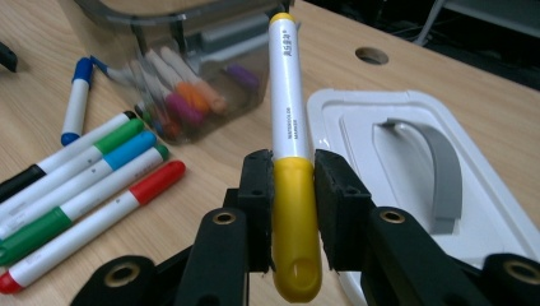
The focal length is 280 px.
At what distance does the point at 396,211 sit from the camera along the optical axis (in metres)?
0.071

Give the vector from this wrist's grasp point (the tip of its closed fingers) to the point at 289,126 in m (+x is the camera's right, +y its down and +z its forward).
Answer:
(0.000, -0.018, 0.006)

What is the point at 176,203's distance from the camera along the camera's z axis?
226 mm

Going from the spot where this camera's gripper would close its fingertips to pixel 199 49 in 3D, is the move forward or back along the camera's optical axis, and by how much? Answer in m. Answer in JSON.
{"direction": "forward", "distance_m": 0.071}

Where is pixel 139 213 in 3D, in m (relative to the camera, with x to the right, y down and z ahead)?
(-0.103, 0.048, 0.217)

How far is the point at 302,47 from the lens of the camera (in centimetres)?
39.9

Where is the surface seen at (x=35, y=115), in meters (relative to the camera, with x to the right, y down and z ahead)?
(-0.235, -0.038, 0.276)

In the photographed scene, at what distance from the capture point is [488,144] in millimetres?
299

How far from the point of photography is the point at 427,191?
240 millimetres

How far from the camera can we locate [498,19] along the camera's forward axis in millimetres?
1443

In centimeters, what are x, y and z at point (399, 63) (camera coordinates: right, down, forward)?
(18.6, -12.9, 39.5)

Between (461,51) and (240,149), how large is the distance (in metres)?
2.064

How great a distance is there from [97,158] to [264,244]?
215 millimetres

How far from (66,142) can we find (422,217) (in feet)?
1.017

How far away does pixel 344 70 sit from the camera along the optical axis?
0.370m

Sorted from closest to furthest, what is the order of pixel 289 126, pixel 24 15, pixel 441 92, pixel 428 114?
1. pixel 289 126
2. pixel 428 114
3. pixel 441 92
4. pixel 24 15

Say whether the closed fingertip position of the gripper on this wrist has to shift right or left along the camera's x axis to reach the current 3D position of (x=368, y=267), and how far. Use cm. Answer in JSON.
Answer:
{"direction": "right", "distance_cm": 1.7}

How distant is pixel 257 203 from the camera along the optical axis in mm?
73

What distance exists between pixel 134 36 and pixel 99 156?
4.91 inches

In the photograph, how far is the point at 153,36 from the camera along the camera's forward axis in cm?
16.0

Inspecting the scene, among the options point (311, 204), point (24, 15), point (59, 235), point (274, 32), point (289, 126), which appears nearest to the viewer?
point (311, 204)

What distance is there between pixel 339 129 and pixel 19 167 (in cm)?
29.2

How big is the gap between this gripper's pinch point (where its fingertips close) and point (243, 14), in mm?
132

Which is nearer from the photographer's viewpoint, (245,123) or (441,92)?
(245,123)

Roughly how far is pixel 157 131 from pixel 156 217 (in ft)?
0.269
